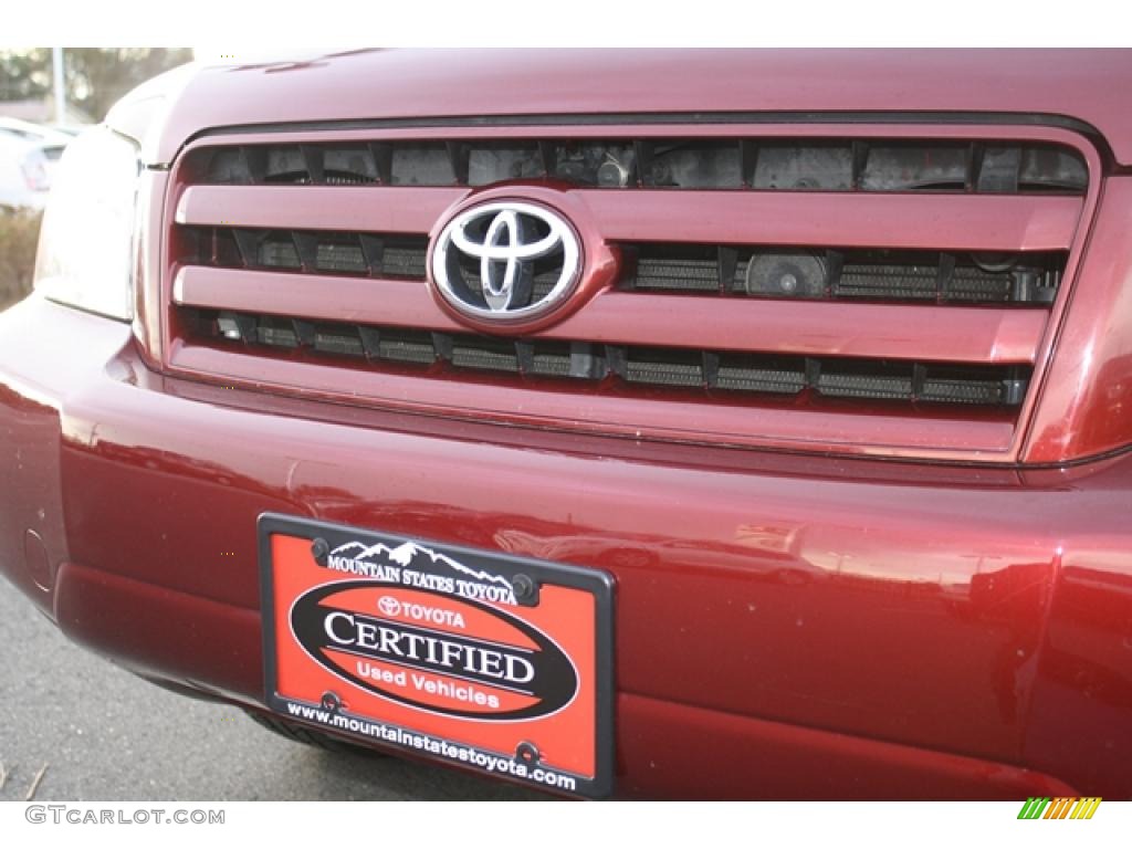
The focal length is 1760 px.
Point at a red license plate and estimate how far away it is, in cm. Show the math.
Position in the image: (439, 650)
Edge pixels: (263, 588), (609, 711)
Span in pixels = sqrt((609 - 263)^2 + (711 - 588)^2) = 367 px
Physical span: about 33.1 cm
Distance = focal length * physical span / span in pixels = 1760 * 33.1 / 367 = 158.7 cm
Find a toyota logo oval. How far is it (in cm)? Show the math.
Position in the image: (506, 261)
Edge pixels: (432, 266), (580, 255)
Span in pixels = sqrt((580 - 432)^2 + (266 - 255)^2) = 148 px
Physical span: about 13.3 cm
Distance = focal length * physical span / span in pixels = 1760 * 13.3 / 148 = 158.2 cm
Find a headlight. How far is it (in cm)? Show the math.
Position in the image: (92, 227)
Edge pixels: (85, 308), (101, 127)
Span in pixels = sqrt((101 - 85)^2 + (308 - 127)^2) = 182 px
Physical span: about 20.3 cm
Distance = focal length * physical span / span in pixels = 1760 * 20.3 / 182 = 196.3 cm
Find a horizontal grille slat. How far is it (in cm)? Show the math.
Position in the image: (679, 213)
Edge pixels: (184, 206), (1073, 227)
Span in pixels = sqrt((1073 - 184)^2 + (227 - 206)^2) = 889 px
Physical span: about 75.7 cm
Distance = focal length * physical span / span in pixels = 1760 * 75.7 / 889 = 149.9 cm
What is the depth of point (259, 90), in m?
1.759
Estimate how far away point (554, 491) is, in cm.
149.9
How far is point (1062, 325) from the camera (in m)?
1.408
